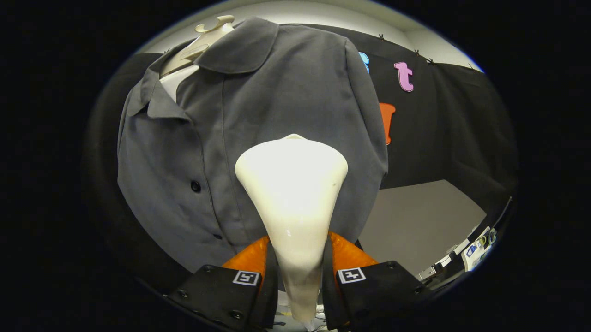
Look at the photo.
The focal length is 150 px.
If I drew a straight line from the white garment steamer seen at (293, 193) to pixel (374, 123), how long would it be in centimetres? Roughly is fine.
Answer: It's about 13 centimeters.
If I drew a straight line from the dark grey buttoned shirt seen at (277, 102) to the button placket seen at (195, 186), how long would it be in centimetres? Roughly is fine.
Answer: It's about 16 centimeters.
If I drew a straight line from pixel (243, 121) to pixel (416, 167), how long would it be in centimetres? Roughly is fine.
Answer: It's about 137 centimeters.
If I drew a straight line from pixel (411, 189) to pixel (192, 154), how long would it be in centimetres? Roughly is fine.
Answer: It's about 67 centimeters.
